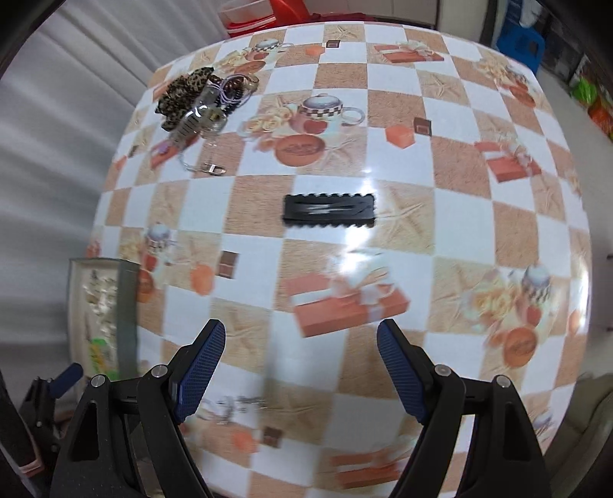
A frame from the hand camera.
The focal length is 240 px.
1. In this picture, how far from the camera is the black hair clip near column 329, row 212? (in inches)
7.8 inches
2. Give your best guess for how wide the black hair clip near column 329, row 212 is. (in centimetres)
2.8 centimetres
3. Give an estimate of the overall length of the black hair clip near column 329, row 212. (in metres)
0.079 metres
